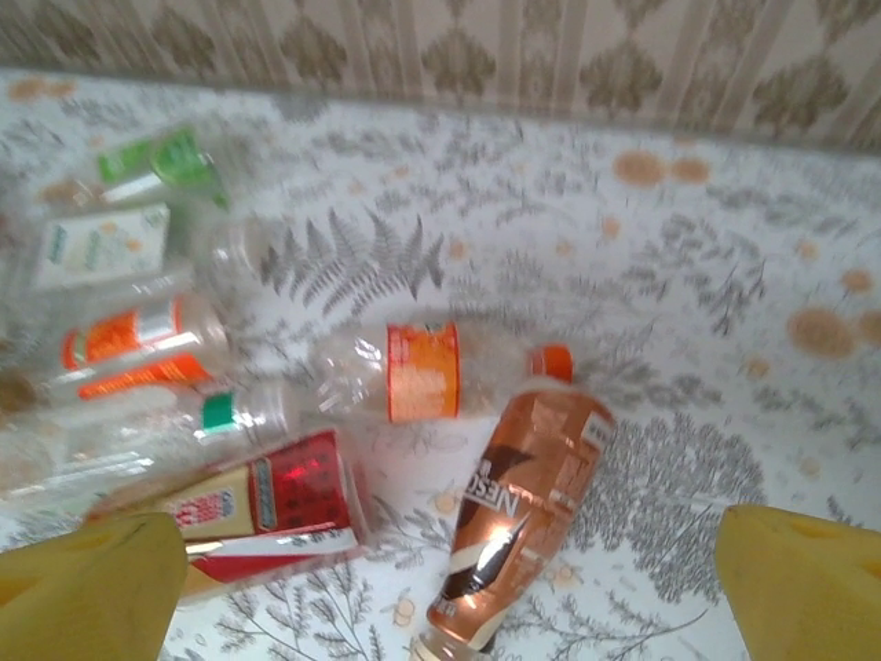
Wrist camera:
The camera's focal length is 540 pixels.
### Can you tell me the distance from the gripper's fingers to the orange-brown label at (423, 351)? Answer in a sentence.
The distance from the fingertips to the orange-brown label at (423, 351) is 0.217 metres.

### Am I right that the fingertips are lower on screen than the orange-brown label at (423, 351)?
Yes.

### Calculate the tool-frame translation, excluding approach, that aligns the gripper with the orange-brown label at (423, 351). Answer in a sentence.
The sideways and vertical offset from the gripper's axis to the orange-brown label at (423, 351) is 0.012 metres to the left and 0.070 metres down.

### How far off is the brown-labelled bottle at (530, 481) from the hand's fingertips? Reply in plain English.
Straight-line range from the fingertips to the brown-labelled bottle at (530, 481): 0.179 metres.

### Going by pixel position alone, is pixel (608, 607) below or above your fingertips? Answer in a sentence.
In the shot, pixel (608, 607) is below the fingertips.

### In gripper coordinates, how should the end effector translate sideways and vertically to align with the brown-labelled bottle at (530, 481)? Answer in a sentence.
In the gripper's frame, pointing the fingers straight at the brown-labelled bottle at (530, 481) calls for a shift of 0.042 metres to the right and 0.107 metres down.

